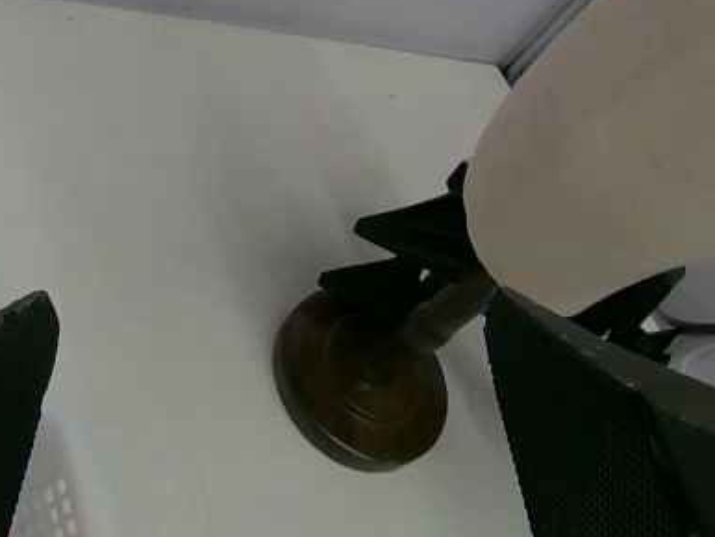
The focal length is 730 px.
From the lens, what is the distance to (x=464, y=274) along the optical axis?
51.5 cm

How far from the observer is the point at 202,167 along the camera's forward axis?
2.100ft

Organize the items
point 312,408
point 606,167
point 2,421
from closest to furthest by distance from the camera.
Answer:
point 2,421, point 606,167, point 312,408

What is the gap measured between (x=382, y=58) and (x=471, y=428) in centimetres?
47.9

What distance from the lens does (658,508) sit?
0.091 metres

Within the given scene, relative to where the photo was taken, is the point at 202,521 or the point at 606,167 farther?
the point at 202,521

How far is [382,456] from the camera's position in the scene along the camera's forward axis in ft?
1.835

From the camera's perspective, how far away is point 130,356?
50.9 centimetres

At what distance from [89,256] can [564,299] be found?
34.1 centimetres

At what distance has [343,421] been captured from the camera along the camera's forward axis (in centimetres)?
55.1

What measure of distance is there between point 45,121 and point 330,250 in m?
0.276

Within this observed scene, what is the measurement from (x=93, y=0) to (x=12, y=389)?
2.199 ft

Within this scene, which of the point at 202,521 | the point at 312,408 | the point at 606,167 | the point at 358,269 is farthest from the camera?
the point at 358,269

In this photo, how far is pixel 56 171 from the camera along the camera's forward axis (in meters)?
0.553

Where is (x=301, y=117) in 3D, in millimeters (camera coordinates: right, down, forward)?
(-60, -159, 753)

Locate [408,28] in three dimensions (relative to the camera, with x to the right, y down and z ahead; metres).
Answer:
(0.066, -0.315, 0.941)

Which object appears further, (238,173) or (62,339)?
(238,173)

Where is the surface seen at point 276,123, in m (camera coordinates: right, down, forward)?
(-0.083, -0.149, 0.729)

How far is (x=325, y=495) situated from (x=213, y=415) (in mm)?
100

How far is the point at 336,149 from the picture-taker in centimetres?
75.7

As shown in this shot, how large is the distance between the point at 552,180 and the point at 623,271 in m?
0.054

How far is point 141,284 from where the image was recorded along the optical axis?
0.544 meters

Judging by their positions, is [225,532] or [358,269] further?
[358,269]
